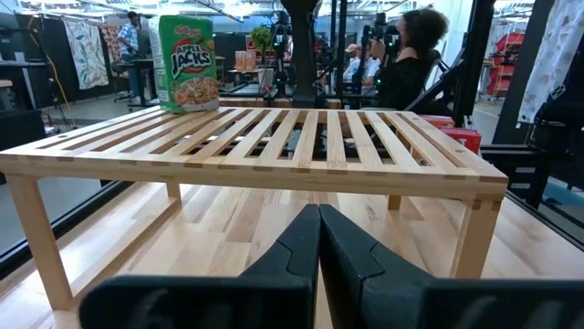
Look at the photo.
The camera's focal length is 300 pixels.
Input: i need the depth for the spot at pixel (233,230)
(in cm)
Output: 43.8 cm from the camera.
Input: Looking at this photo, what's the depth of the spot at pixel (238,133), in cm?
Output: The spot at pixel (238,133) sits about 30.3 cm away.
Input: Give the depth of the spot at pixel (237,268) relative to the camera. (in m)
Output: That's 0.360 m.
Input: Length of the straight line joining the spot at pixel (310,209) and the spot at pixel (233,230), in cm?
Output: Estimated: 36.2 cm.
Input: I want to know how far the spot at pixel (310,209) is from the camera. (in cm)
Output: It's roughly 9.9 cm from the lens.
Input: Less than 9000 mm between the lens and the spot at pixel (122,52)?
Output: yes
